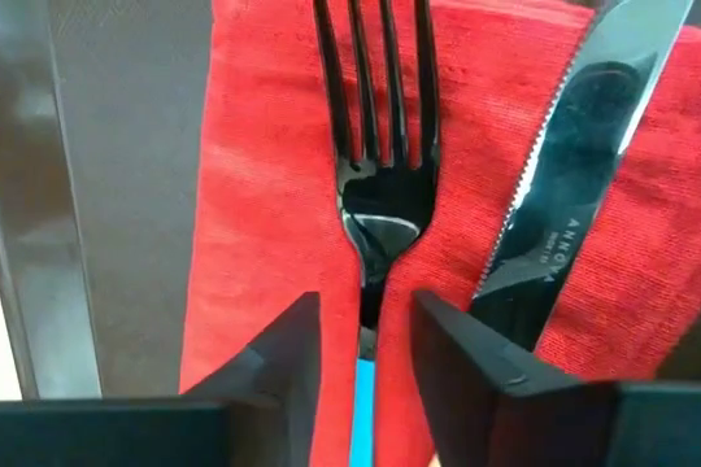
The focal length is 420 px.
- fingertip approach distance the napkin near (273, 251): 1 cm.
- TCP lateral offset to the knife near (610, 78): 4 cm to the right.
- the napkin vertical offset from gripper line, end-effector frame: 1 cm up.
